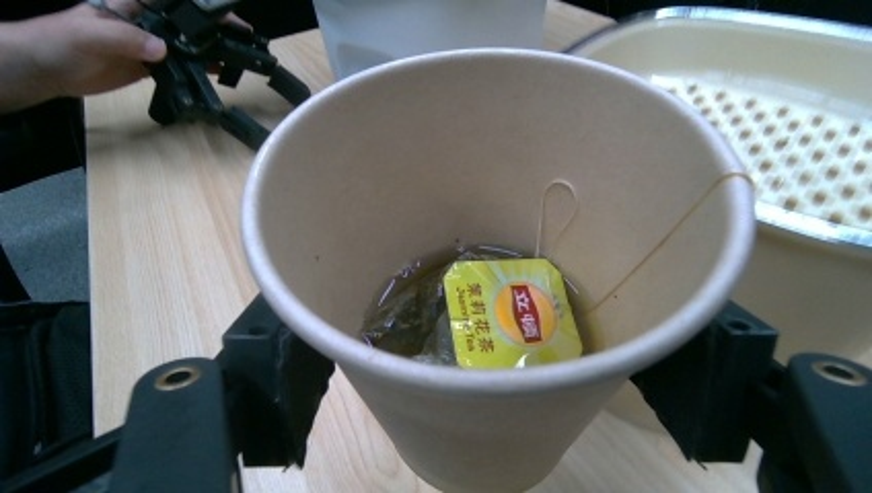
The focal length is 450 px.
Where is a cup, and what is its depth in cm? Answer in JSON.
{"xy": [377, 31], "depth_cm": 32.5}
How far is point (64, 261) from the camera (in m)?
1.309
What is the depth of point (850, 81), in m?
0.180
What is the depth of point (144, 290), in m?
0.281
